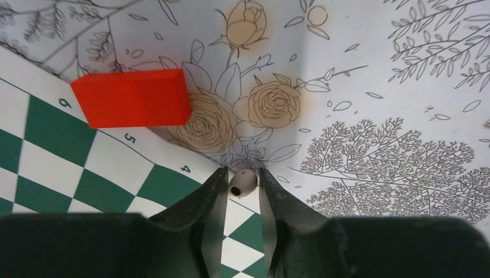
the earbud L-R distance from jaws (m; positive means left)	-0.001
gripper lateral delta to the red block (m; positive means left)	+0.048
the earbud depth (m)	0.142
